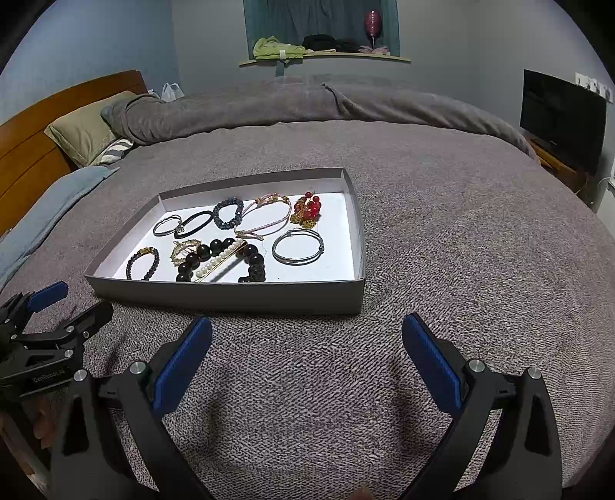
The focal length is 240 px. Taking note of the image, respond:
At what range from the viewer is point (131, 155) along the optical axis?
0.737 metres

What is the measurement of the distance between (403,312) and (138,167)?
0.795 m

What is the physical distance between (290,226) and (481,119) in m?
0.809

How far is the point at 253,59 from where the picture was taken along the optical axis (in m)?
1.625

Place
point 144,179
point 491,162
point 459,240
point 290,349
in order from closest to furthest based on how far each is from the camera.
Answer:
1. point 290,349
2. point 459,240
3. point 491,162
4. point 144,179

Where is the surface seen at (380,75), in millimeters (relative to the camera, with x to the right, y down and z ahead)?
(709, -1652, 1669)

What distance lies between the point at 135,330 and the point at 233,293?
4.22 inches

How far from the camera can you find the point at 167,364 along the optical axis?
0.068 metres

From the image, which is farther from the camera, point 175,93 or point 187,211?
point 175,93

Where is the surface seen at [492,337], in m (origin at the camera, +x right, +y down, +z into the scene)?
(0.138, 0.062, 0.124)

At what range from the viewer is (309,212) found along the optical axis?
9.82 inches

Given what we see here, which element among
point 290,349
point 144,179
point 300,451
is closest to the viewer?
point 300,451

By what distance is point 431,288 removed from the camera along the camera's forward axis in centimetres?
16.5

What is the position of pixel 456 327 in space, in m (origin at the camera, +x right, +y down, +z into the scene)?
(0.106, 0.052, 0.135)

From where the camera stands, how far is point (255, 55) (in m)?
1.585

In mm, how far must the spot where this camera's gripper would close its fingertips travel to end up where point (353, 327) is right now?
42

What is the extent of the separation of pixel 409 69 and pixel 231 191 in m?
2.333

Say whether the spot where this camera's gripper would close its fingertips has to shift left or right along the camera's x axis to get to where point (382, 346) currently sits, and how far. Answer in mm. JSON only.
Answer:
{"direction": "right", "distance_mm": 49}

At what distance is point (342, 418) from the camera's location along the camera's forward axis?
111mm

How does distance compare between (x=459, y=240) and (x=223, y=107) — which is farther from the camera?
(x=223, y=107)

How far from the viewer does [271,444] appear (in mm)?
103

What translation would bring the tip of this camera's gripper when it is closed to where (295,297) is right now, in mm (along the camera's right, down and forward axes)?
(-7, -7, 24)

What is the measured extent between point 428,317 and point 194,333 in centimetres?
14.6

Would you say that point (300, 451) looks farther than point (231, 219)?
No

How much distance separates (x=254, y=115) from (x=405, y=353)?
0.803m

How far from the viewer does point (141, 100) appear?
32.39 inches

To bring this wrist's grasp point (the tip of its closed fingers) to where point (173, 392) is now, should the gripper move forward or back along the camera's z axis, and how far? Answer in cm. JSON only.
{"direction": "back", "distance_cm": 6.5}
